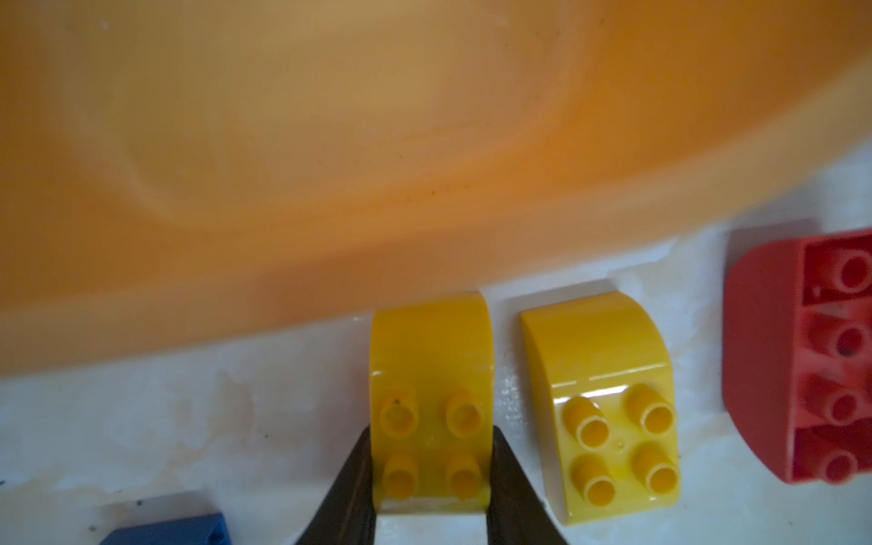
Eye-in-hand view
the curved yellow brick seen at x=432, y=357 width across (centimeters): 3.1
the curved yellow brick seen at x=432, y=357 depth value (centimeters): 7.7
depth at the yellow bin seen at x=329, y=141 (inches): 3.2
